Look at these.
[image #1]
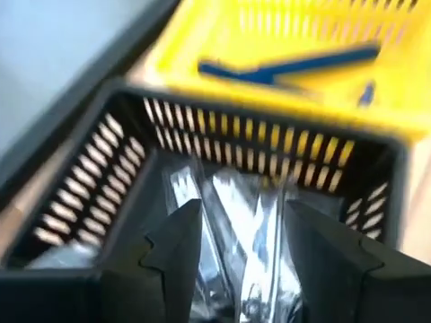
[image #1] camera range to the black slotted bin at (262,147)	157 mm.
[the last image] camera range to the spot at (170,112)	164 mm.
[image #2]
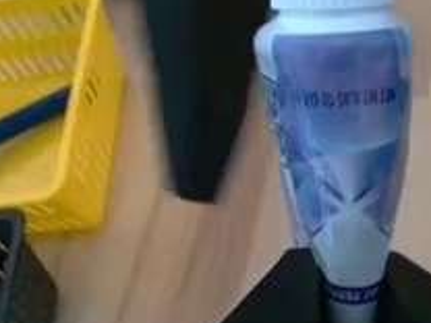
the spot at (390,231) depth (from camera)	94 mm.
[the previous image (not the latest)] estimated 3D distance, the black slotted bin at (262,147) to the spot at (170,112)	55 mm.
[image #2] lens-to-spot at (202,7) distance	105 mm.
